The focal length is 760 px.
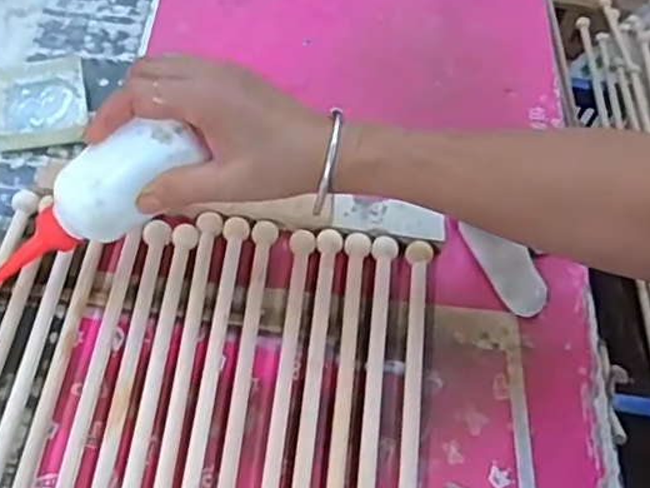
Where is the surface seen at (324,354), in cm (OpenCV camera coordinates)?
(-0.1, 7.2, 50.3)

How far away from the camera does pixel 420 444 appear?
48.2cm

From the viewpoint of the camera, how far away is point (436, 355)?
51.7 cm

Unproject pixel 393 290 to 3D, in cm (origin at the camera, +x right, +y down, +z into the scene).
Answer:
(4.7, 3.3, 54.0)

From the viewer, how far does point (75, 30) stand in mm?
637

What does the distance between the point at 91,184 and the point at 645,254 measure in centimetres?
31.6

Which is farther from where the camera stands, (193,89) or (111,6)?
(111,6)

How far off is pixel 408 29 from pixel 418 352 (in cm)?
31.3

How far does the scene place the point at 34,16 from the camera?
64.2cm

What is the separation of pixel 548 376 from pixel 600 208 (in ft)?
0.45

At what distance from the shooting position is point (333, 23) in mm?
674

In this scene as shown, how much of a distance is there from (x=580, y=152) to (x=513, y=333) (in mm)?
149

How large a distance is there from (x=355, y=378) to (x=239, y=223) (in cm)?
13.4

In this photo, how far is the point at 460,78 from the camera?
65.8 cm

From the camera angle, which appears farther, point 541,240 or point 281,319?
point 281,319

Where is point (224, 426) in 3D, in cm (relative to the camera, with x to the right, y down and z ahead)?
(-6.3, 11.3, 47.4)

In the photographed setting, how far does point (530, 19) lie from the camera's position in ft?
2.29

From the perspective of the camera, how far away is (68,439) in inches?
18.08

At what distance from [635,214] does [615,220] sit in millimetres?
11

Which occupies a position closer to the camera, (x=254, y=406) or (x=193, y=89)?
(x=193, y=89)

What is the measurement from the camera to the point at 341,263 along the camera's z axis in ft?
1.77

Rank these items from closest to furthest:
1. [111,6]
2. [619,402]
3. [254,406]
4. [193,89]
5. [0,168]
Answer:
[193,89] < [254,406] < [0,168] < [111,6] < [619,402]

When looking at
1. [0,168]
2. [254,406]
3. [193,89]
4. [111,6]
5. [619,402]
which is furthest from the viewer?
[619,402]
